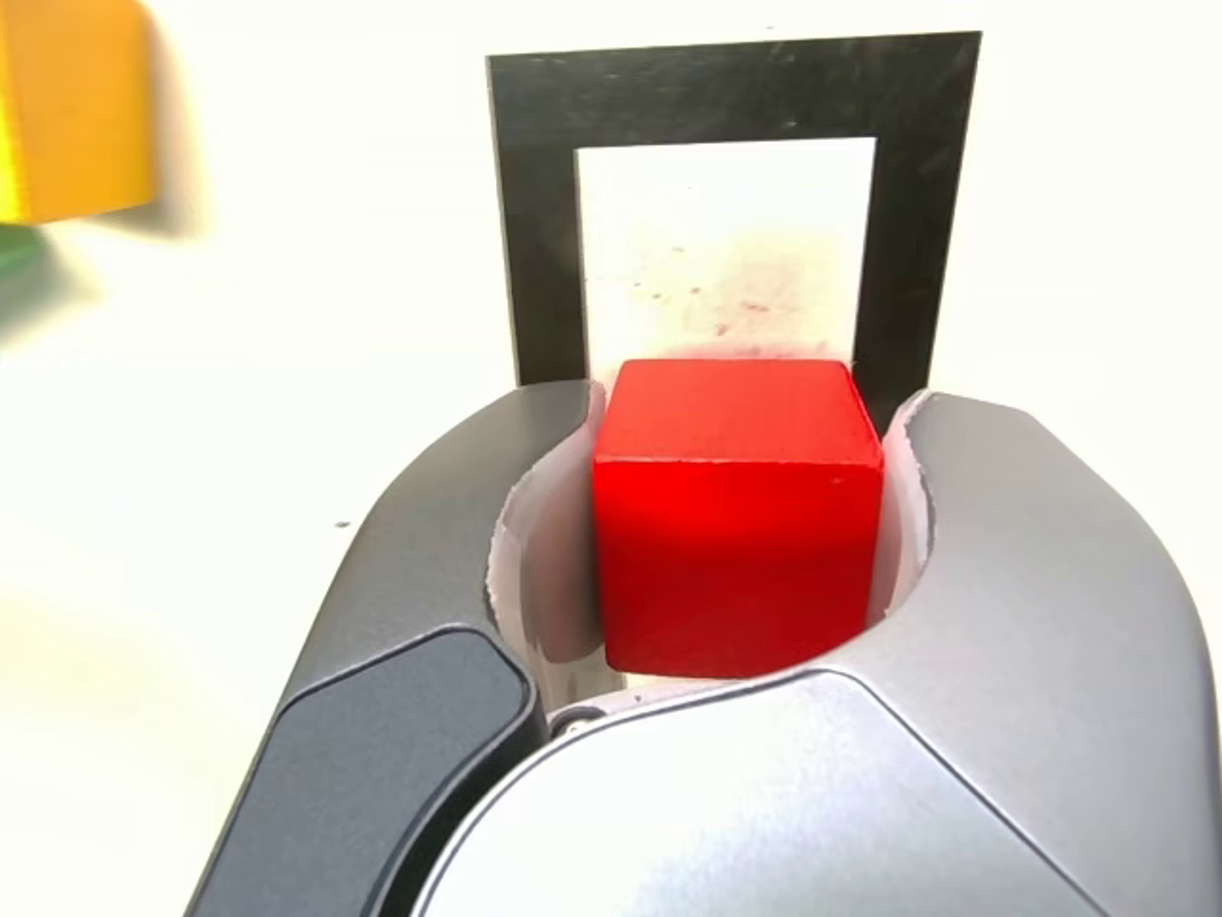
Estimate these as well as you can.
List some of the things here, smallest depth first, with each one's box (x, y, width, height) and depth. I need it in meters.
1. orange block: [0, 0, 157, 224], 0.140 m
2. black square frame: [489, 32, 492, 396], 0.149 m

